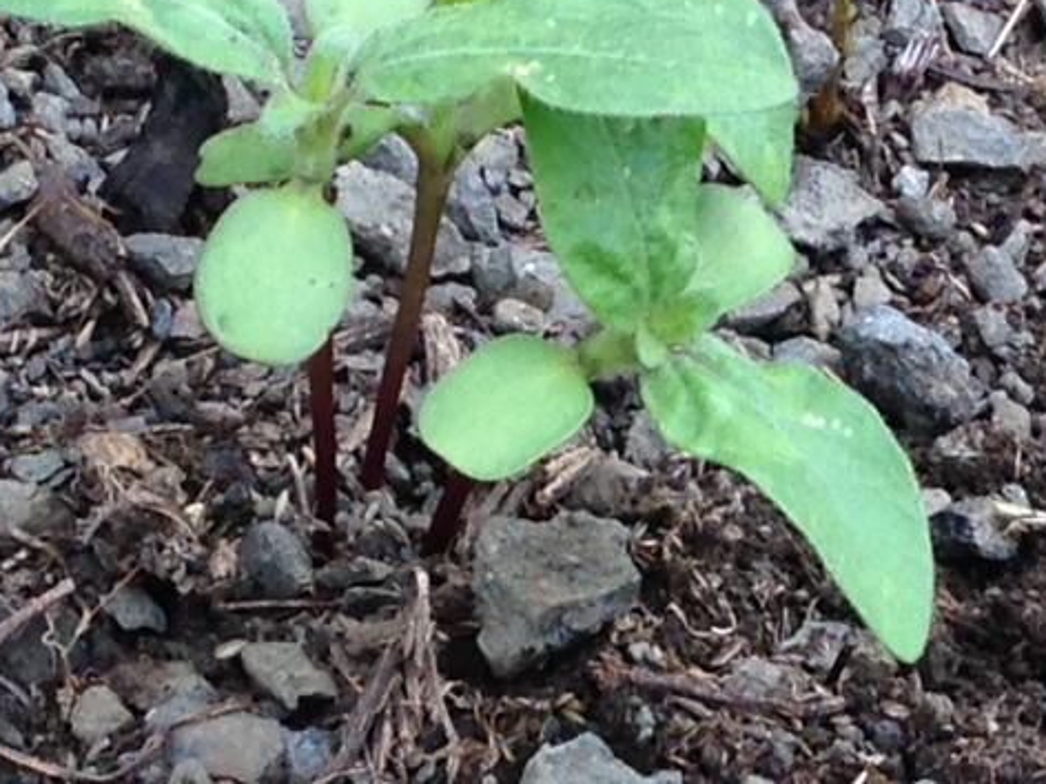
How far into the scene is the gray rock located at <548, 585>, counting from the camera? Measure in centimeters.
42.4 cm
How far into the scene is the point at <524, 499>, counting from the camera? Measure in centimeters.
44.5 cm
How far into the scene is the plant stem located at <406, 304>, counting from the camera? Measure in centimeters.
40.6 cm
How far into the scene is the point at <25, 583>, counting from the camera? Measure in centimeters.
42.8 cm
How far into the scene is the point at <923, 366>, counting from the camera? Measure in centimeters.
46.9 cm
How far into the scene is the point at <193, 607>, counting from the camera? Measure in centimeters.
43.0 cm
